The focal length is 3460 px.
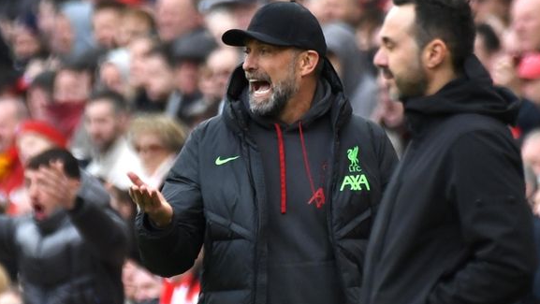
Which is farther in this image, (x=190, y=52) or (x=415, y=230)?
(x=190, y=52)

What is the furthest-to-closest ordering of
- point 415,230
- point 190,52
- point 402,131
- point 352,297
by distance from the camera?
1. point 190,52
2. point 402,131
3. point 352,297
4. point 415,230

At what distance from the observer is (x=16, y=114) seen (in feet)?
94.6

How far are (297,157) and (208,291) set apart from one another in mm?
622

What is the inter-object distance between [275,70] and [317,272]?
835mm

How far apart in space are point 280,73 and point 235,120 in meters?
0.26

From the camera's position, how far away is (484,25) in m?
24.3

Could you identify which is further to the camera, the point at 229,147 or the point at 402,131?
the point at 402,131

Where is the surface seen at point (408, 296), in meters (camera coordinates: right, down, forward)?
(0.43, 0.45, 10.61)

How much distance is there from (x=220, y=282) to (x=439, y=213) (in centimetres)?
218

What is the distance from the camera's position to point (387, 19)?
11008 millimetres

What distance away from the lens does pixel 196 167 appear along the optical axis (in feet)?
42.7

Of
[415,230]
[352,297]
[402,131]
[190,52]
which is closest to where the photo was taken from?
[415,230]

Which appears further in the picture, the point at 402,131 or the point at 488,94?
the point at 402,131

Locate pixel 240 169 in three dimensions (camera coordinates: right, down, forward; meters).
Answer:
(-0.11, 0.07, 12.78)

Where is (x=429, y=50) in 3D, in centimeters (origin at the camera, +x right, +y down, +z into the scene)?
(50, -32, 1085)

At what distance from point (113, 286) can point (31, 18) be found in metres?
17.3

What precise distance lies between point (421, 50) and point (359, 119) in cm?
251

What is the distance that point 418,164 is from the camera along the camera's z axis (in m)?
10.8

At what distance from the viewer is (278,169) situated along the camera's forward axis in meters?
12.9

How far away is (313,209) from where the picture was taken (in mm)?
12819

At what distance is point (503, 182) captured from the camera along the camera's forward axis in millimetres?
10505

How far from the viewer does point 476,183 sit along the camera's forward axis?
10451 millimetres
